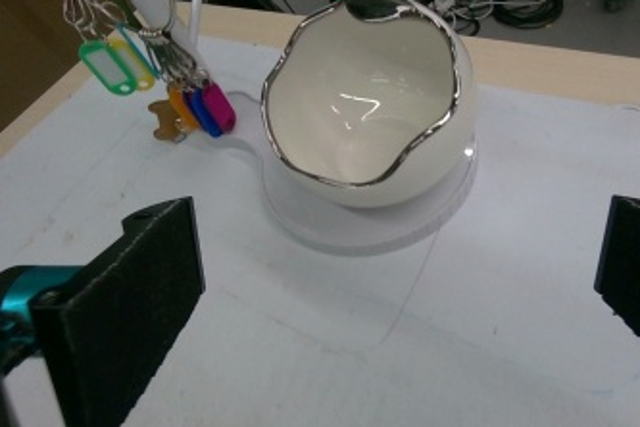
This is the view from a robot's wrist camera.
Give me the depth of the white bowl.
roughly 313 mm
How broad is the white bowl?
roughly 121 mm
